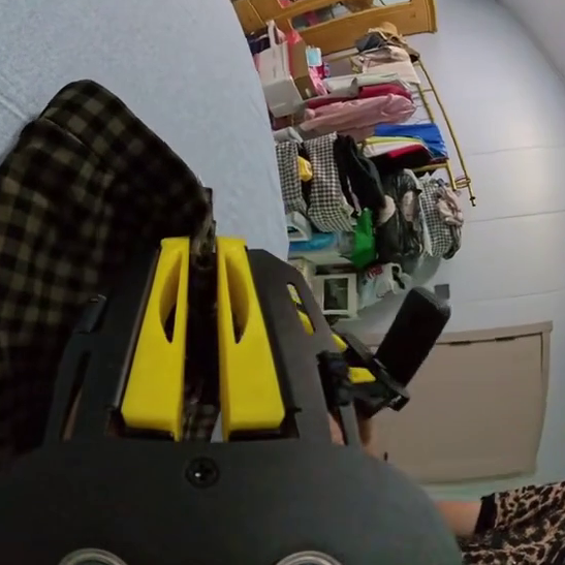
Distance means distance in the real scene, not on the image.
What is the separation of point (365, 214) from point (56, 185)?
1.84m

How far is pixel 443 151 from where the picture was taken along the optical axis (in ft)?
6.36

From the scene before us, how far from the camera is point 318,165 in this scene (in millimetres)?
1565

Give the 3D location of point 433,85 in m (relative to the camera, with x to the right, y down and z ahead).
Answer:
(1.708, -1.908, 2.466)

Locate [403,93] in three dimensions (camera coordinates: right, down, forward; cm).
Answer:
(106.2, -142.9, 198.8)

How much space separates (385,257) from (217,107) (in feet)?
5.76

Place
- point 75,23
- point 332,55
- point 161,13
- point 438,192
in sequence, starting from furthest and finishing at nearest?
point 332,55, point 438,192, point 161,13, point 75,23

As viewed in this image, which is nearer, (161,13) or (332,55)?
(161,13)

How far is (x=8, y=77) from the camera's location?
0.11 m

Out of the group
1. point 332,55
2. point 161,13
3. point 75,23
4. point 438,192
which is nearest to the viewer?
point 75,23

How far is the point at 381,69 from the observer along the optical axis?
2.12 metres

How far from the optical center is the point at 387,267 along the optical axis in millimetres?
1957

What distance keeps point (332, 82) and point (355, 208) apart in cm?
129.1

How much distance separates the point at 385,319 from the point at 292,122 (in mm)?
1801

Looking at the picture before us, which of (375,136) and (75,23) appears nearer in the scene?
(75,23)

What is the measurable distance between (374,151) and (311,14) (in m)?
2.32

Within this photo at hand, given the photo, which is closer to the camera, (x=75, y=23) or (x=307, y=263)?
(x=75, y=23)

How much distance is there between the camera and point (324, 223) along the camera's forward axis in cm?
169.0

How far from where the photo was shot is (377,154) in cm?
183.2

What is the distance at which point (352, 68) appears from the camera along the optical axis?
232.1cm

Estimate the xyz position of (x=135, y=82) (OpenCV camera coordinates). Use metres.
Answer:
(-0.140, -0.207, 0.227)

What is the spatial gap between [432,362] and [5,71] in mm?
2538

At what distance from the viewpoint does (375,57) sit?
86.39 inches
